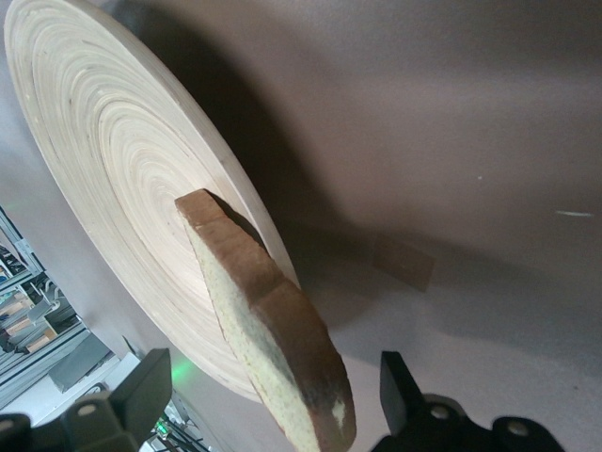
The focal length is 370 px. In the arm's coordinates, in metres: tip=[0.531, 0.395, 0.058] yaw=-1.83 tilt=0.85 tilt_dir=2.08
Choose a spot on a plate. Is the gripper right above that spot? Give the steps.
Plate: pixel (104, 141)
Where the gripper would land: (279, 360)
Offset right in the picture ≈ -0.227 m
Offset up in the picture ≈ 0.025 m
Picture right, in the arm's axes = (cos(yaw), sin(yaw)) = (cos(-1.83), sin(-1.83)) = (-0.256, -0.967)
Picture up, in the arm's axes = (-sin(yaw), cos(yaw)) = (0.967, -0.256)
Move = offset right × picture right + offset up × picture up = -0.227 × (-0.256, -0.967) + 0.025 × (0.967, -0.256) = (0.082, 0.213) m
Target = tip + move = (0.531, 0.395) + (0.082, 0.213) = (0.613, 0.608) m
Length of the move = √(0.082² + 0.213²) = 0.228 m
Lined up (within 0.02 m)? 0.228 ≥ 0.02, so no
